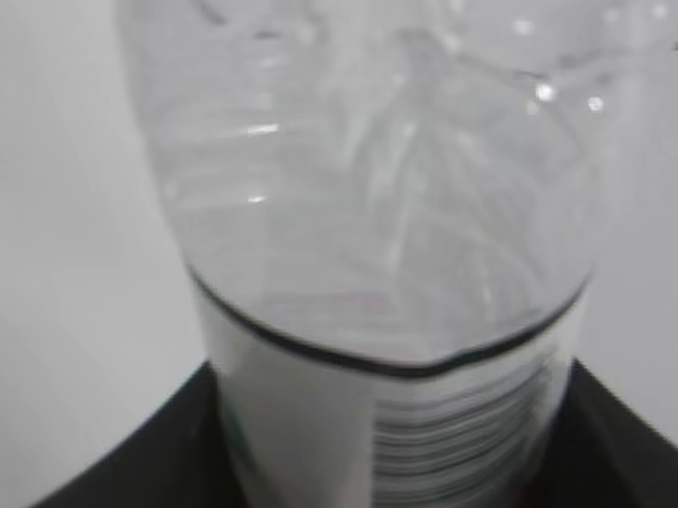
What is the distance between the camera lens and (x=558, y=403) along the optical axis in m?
0.093

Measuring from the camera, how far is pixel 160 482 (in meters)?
0.079

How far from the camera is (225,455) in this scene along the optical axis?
0.309 feet

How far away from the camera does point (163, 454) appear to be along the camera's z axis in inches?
3.33

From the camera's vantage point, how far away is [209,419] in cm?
9.2

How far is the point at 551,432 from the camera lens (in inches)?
3.64
